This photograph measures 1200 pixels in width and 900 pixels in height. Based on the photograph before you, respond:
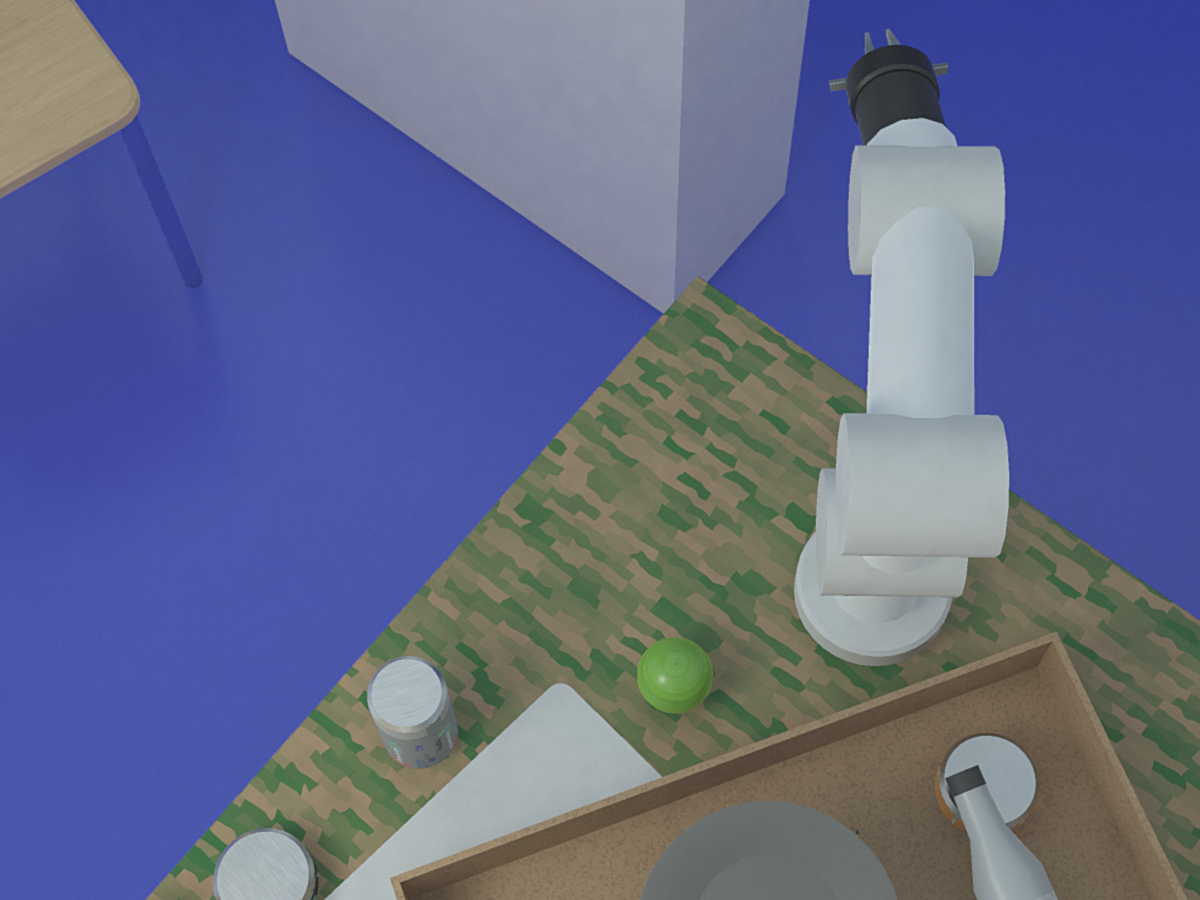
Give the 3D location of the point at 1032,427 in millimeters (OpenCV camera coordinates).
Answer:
(602, -31, 2810)

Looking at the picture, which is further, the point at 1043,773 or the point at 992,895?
the point at 1043,773

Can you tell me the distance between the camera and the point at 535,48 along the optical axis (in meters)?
2.521

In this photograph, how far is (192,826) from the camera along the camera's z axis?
2602mm

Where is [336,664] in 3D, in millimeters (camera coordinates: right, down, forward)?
(-350, 285, 2687)

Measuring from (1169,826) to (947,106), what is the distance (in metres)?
1.538

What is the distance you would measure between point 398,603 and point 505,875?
102.7cm

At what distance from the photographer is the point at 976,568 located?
6.020 feet

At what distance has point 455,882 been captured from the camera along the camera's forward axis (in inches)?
67.75

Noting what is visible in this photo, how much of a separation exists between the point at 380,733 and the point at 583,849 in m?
0.201

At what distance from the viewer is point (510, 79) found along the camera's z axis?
2.636 metres

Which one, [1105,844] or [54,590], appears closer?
[1105,844]

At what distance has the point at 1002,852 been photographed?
1647 mm

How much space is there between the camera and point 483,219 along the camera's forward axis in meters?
2.960

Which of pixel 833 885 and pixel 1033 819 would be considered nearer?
pixel 833 885

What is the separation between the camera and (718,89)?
8.062ft

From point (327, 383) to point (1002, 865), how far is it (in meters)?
1.472
